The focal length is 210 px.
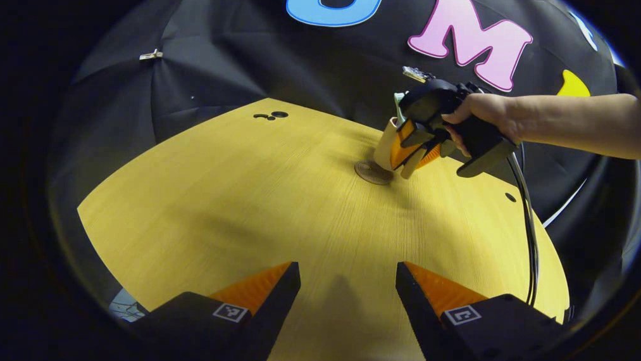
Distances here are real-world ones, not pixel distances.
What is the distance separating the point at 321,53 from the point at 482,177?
2.370 feet

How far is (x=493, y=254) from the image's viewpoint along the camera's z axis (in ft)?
0.834

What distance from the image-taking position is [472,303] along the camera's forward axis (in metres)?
0.062

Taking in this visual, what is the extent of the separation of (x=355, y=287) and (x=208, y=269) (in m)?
0.168

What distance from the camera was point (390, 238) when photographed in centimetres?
27.3

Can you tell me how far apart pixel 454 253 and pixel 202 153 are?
49.8cm

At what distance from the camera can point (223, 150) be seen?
14.82 inches

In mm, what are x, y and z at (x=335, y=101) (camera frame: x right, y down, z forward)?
(44, -304, 635)

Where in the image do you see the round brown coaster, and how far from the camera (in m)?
[369,173], 0.417 m

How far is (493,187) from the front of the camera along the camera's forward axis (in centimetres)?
50.3

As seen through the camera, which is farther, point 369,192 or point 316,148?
point 316,148

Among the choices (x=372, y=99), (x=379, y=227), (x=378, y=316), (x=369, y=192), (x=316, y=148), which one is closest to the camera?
(x=378, y=316)

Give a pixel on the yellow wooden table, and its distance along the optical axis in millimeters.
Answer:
(231, 210), 262 millimeters

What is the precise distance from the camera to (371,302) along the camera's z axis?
0.184 meters

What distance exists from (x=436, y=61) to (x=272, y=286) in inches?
25.68

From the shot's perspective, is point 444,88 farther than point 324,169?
No

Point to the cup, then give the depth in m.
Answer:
(385, 145), 0.387 m

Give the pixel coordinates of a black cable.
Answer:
(528, 216)

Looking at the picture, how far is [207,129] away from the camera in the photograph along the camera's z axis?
0.433 m

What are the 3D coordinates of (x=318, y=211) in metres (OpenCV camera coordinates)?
(-0.004, 0.053, 0.297)

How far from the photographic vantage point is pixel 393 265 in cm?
23.3
